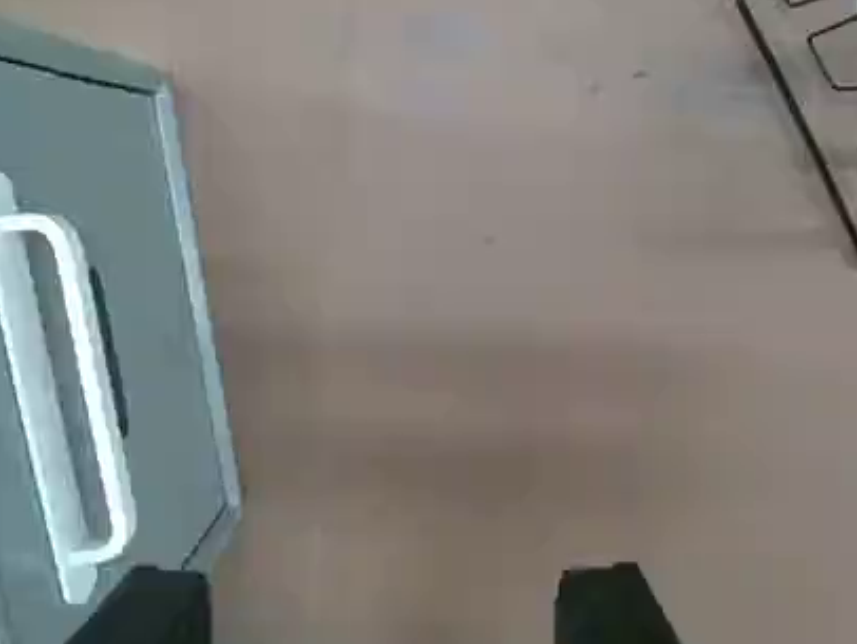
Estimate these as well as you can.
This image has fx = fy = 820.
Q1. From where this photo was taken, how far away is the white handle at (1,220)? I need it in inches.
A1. ~13.9 in.

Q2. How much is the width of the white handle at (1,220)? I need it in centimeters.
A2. ~3.9 cm.

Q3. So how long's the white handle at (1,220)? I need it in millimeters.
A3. ~163 mm.

